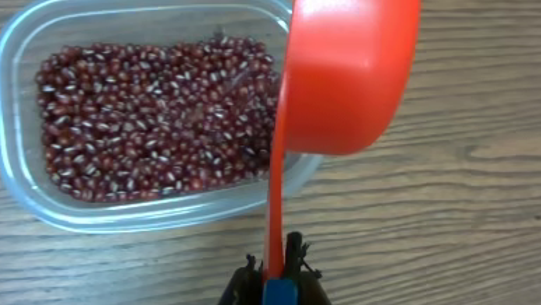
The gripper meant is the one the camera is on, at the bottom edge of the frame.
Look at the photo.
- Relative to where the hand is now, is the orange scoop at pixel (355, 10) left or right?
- right
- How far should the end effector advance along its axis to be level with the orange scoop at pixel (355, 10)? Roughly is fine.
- 3 centimeters
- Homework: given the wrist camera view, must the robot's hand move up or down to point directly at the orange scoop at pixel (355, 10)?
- up
